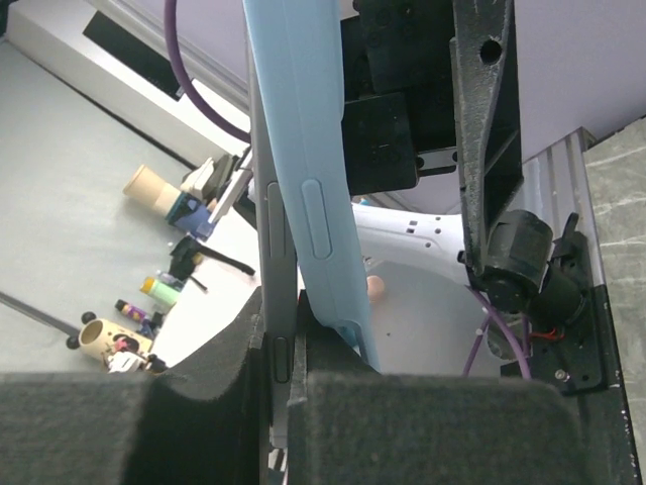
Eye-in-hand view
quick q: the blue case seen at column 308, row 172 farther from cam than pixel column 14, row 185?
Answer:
no
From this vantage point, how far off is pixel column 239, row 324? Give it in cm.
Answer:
It's about 10.4 cm away.
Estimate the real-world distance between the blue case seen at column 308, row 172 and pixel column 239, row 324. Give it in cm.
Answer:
Close to 4.2 cm.
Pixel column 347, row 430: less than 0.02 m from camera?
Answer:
no
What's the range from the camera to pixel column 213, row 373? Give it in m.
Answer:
Close to 0.076 m.
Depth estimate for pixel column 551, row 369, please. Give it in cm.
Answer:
46.7 cm or so.
